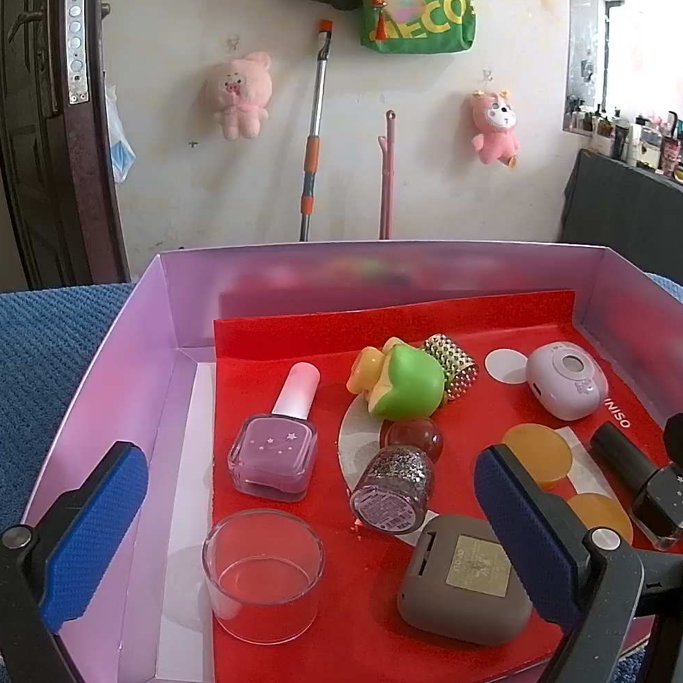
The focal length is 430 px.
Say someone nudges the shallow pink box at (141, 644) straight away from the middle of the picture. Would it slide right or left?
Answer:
left
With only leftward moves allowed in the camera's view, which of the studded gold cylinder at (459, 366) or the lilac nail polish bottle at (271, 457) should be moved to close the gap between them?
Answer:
the studded gold cylinder
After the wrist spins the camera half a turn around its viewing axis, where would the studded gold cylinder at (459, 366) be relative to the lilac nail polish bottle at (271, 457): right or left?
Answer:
left
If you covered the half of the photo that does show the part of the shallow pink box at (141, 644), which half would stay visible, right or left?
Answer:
right
